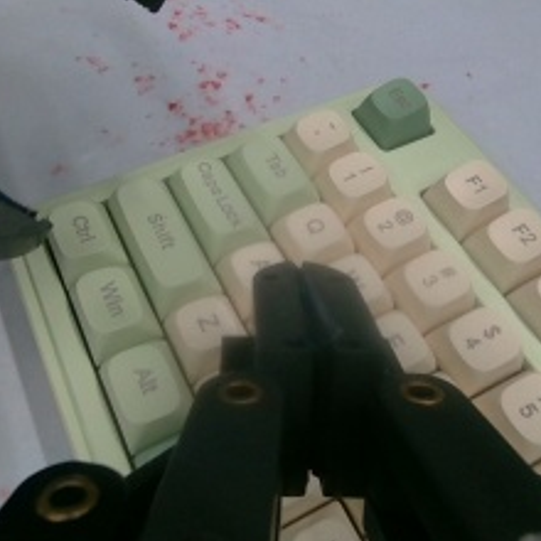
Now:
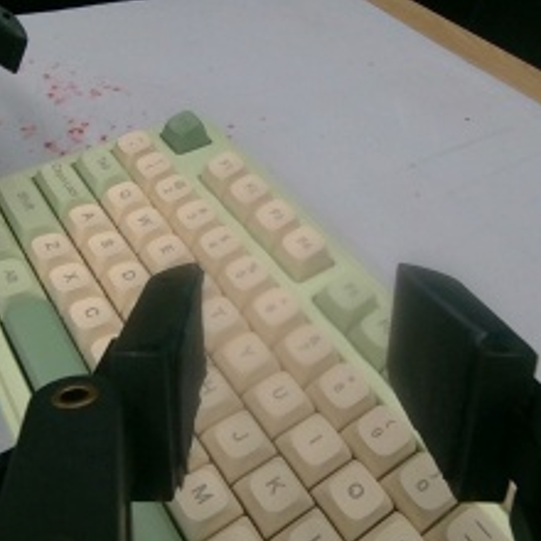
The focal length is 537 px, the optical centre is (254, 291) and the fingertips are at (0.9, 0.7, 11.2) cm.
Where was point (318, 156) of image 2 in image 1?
out of view
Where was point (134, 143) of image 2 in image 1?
[321, 132]
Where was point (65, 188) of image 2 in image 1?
[219, 207]
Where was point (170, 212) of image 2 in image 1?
[390, 268]
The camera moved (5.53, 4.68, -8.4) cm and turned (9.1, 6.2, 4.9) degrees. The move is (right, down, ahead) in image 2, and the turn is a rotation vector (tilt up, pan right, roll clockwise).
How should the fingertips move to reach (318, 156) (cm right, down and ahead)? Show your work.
Match in image 1: out of view, so can't triangulate
Depth ≈ 31.8 cm
Right of the camera = (x − centre x) × depth ÷ focal length = (318 − 254) × 31.8 ÷ 537 = 3.8 cm
Down from the camera = (y − centre y) × depth ÷ focal length = (156 − 291) × 31.8 ÷ 537 = -8.0 cm
Offset = (right, down, depth) − fingertips = (3.8, -8.0, 31.8) − (0.9, 0.7, 11.2) = (2.9, -8.7, 20.6) cm
Between the fingers? no
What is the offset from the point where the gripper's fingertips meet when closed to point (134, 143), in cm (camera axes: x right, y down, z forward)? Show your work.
Match in image 1: (321, 132)
Lens distortion: small
Corrected for the turn = (321, 132) rotated by (-9.1, -6.2, -4.9) degrees = (252, 220)
Parallax in x = 252 − 134 = 118 px
Pixels from centre = 252 − 254 = -2 px
Depth = (focal length × move right − pixels from centre × move ahead) ÷ parallax = (537 × 5.53 − (-2) × (-8.4)) ÷ 118 = (2969.61 − 16.8) ÷ 118 = 2952.81 ÷ 118 = 25.0 cm
Right of the camera = (x − centre x) × depth ÷ focal length = (134 − 254) × 25.0 ÷ 537 = -5.6 cm
Down from the camera = (y − centre y) × depth ÷ focal length = (143 − 291) × 25.0 ÷ 537 = -6.9 cm
Offset = (right, down, depth) − fingertips = (-5.6, -6.9, 25.0) − (0.9, 0.7, 11.2) = (-6.5, -7.6, 13.8) cm
Between the fingers? no
